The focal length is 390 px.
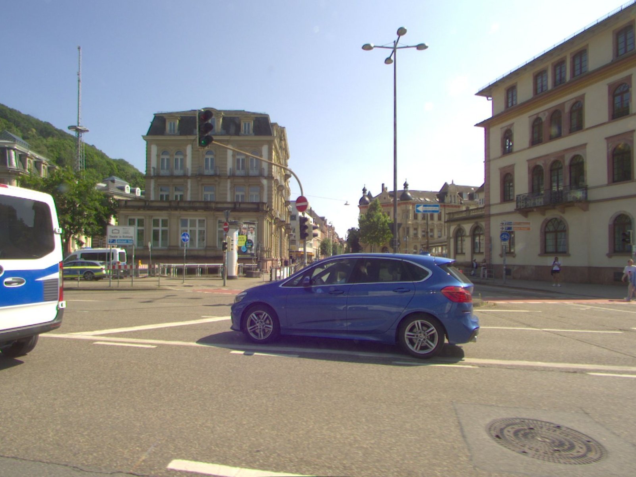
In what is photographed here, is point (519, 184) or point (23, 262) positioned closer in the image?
point (23, 262)

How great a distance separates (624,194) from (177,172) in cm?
4190

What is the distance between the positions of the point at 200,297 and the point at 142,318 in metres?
6.69

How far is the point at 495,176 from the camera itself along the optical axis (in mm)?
33770

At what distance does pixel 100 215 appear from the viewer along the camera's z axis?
139 ft

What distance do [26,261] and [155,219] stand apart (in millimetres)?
43549

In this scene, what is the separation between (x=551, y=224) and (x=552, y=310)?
19.4 metres

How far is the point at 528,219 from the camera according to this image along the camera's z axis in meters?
30.2

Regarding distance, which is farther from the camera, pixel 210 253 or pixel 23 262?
pixel 210 253

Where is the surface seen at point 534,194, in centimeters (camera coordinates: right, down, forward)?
(1552, -302, 2859)

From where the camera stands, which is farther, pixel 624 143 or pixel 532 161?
pixel 532 161

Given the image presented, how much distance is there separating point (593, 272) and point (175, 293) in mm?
25365

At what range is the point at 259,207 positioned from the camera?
40.5 metres

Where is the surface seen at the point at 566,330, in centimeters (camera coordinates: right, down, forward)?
(538, 194, 863)

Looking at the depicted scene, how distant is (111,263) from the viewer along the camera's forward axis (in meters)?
31.0

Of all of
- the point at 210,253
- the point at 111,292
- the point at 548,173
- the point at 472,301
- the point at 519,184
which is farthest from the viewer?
the point at 210,253

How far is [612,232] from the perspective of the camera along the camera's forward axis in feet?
80.5

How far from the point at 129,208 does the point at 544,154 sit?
120 ft

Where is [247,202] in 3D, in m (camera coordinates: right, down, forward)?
(-7.40, -3.64, 40.42)

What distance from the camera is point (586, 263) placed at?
25.9 metres

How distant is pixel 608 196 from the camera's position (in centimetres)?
2482

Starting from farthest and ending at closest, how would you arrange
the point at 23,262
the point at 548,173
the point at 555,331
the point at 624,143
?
the point at 548,173
the point at 624,143
the point at 555,331
the point at 23,262

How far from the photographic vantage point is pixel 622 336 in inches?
322
